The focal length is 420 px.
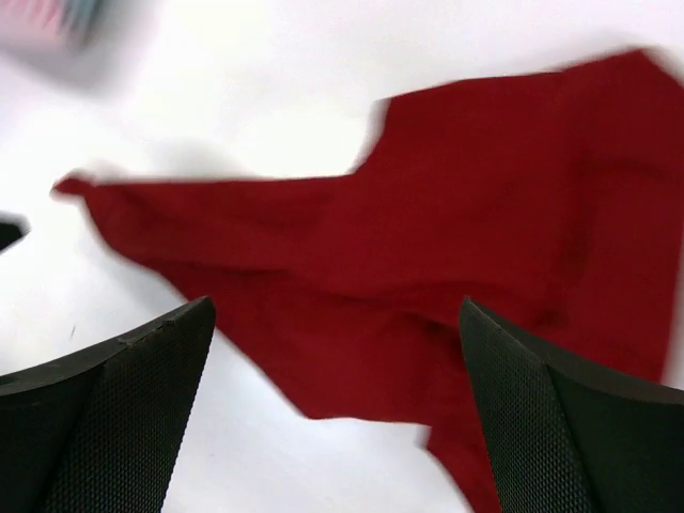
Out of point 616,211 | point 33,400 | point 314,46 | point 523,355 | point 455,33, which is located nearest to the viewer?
point 33,400

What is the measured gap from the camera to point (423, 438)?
30.3 cm

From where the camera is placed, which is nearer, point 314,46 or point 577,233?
point 577,233

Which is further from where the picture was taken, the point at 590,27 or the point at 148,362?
the point at 590,27

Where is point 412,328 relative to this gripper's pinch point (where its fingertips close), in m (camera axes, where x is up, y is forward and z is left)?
(-0.033, 0.141, -0.048)

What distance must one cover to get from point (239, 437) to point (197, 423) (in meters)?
0.045

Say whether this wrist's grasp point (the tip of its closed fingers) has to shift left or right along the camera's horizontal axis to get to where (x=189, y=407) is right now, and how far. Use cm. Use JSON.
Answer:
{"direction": "left", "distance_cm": 4.4}

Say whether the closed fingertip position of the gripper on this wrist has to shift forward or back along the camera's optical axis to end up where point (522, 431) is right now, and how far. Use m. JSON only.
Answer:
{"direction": "back", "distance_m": 0.055}

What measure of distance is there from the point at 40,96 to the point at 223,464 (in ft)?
1.392

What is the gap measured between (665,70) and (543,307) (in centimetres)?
15.7

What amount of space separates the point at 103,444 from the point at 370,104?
0.957 feet

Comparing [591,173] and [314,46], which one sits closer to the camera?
[591,173]

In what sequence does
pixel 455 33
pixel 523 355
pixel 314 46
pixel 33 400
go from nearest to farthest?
1. pixel 33 400
2. pixel 523 355
3. pixel 455 33
4. pixel 314 46

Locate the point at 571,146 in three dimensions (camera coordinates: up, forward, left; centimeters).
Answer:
(6.4, 25.1, -13.2)

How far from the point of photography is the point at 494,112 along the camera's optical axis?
277 millimetres

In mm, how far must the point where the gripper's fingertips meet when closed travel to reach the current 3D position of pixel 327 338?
177

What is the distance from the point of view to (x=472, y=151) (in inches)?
11.01

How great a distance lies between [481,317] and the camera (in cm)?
12.5

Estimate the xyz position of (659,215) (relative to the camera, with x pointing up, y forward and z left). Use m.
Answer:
(0.023, 0.246, -0.183)

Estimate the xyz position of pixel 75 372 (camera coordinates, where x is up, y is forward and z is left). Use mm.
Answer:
(-24, 82, 55)

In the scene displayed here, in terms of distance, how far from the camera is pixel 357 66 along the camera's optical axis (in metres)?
0.327

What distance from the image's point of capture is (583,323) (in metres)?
0.259

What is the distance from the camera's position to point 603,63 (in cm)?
25.4

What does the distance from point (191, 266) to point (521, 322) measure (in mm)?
270

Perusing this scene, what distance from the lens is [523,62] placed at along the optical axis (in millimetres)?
287

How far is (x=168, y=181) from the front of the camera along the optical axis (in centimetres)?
38.3

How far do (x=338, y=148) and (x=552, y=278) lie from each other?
0.599 ft
